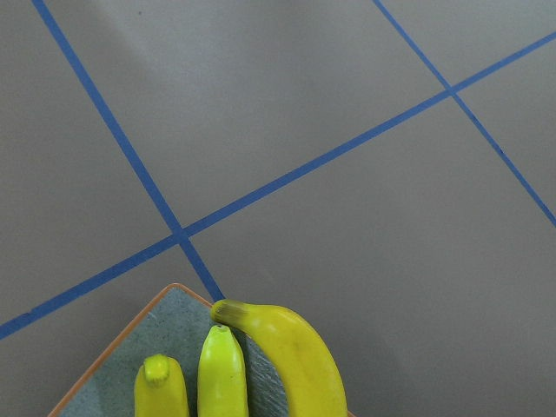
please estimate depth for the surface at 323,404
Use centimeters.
26.2 cm

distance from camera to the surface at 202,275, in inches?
14.4 in

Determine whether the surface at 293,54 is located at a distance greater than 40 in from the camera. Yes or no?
no

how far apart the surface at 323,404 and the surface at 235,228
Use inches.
7.2 in

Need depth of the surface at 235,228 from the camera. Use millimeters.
391 mm

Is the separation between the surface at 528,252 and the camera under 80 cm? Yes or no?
yes

